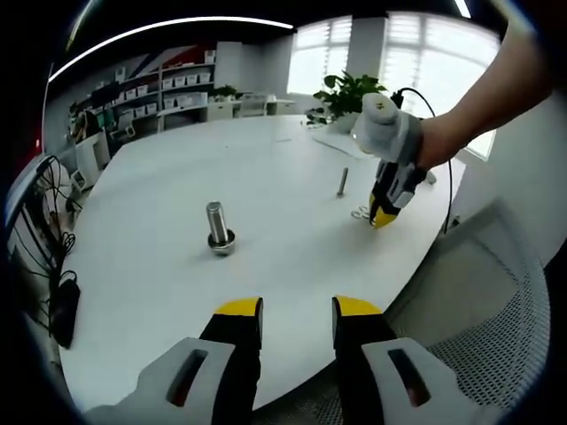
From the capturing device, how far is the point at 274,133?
0.74 metres

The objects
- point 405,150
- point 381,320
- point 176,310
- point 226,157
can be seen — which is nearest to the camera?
point 381,320

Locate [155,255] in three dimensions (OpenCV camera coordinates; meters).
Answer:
(-0.193, 0.056, 0.205)

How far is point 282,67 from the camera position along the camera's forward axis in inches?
129.82

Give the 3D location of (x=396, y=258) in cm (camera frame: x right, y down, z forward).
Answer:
(15.4, 6.4, 24.8)

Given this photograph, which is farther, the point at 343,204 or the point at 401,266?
the point at 343,204

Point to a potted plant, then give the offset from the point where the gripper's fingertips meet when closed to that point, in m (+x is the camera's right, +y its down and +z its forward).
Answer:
(353,93), offset (0.311, -0.693, 0.678)

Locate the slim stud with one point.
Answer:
[342, 181]

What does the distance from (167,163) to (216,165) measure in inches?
6.74

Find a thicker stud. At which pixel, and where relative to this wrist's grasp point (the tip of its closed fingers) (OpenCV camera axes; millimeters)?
(218, 228), offset (-86, -35, 82)

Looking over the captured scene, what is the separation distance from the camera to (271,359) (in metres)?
0.13

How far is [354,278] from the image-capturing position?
217 mm

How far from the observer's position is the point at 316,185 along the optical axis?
15.60 inches

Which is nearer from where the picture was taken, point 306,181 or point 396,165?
point 396,165

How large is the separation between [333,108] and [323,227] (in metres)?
0.83

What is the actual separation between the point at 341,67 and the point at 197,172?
3299 mm

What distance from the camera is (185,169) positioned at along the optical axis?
0.41 metres

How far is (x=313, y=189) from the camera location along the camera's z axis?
1.259 feet

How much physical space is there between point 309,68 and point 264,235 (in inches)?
157.08

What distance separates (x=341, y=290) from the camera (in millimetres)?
202
